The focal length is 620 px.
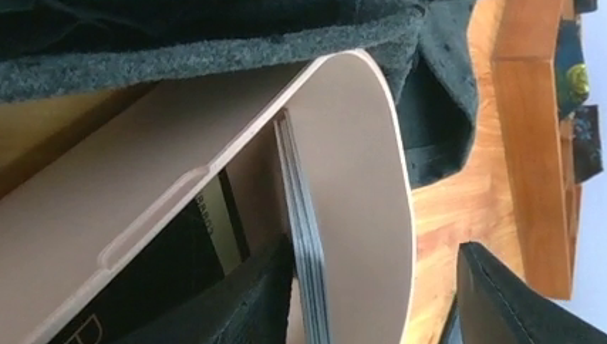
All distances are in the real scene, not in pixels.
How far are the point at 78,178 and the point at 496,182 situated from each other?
1.488ft

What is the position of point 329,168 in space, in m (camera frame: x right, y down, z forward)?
(0.008, -0.001, 0.176)

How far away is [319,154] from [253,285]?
2.72 inches

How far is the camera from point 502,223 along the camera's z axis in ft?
1.781

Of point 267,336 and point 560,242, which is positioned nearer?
point 267,336

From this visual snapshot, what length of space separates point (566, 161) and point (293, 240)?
0.529m

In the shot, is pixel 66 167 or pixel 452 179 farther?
pixel 452 179

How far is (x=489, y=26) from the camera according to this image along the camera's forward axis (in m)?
0.477

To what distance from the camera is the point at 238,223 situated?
0.171m

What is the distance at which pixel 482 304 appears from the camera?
10.5cm

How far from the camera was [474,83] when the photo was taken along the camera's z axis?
0.998 feet

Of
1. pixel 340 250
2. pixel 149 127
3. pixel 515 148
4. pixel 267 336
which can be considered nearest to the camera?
pixel 267 336

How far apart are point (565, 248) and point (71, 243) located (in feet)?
1.971

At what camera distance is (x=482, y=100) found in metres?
0.457

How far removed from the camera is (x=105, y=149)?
125 millimetres

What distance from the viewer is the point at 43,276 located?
0.092 m

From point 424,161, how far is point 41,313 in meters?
0.260

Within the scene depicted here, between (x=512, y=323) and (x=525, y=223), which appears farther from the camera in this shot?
(x=525, y=223)

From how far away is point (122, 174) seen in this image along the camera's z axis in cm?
11.3

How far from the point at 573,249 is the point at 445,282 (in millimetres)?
352

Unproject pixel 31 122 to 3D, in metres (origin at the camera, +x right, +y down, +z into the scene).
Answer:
(-0.051, -0.009, 0.125)

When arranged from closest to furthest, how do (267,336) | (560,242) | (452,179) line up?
(267,336)
(452,179)
(560,242)

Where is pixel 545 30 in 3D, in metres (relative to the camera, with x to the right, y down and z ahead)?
(0.198, -0.116, 0.481)
